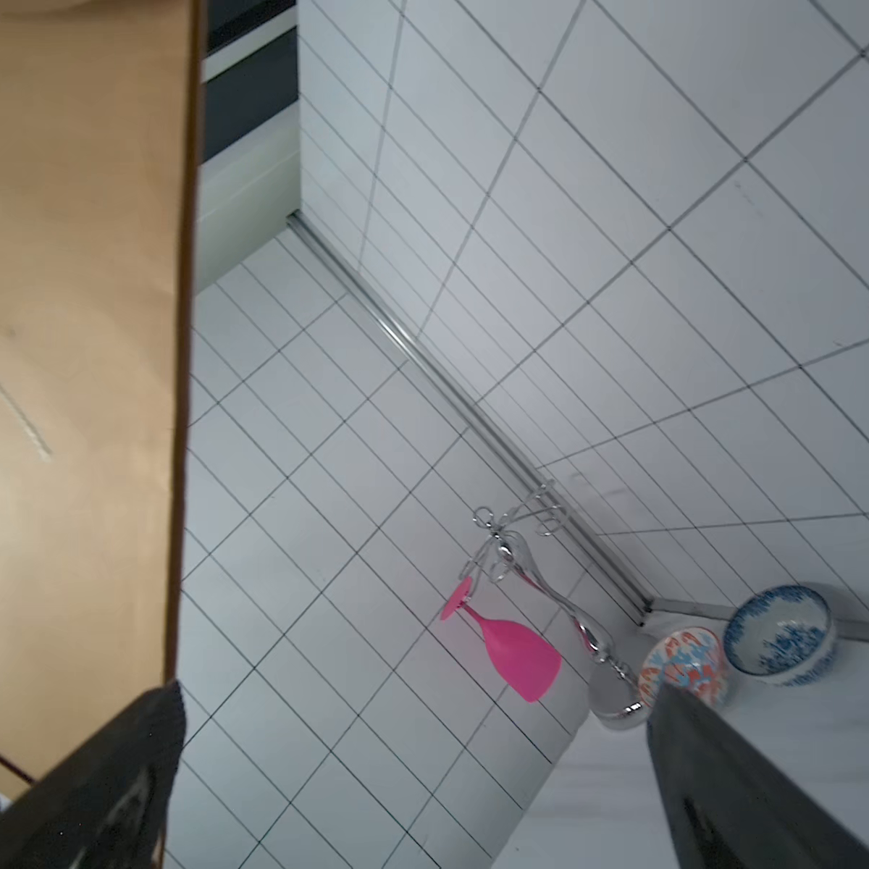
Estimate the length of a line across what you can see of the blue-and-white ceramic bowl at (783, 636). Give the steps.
Physical size ≈ 11.1 cm
Edges: (774, 586), (784, 685)
Size in pixels = √((784 − 774)² + (685 − 586)²) = 100 px
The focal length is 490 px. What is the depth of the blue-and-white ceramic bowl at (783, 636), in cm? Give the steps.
Depth = focal length × physical size ÷ size in pixels = 490 × 11.1 ÷ 100 = 54.4 cm
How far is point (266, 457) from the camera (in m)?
0.830
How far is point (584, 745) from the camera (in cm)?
74.1
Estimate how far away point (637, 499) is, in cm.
72.6
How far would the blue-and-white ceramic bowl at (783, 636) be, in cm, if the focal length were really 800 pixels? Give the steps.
Depth = focal length × physical size ÷ size in pixels = 800 × 11.1 ÷ 100 = 88.8 cm
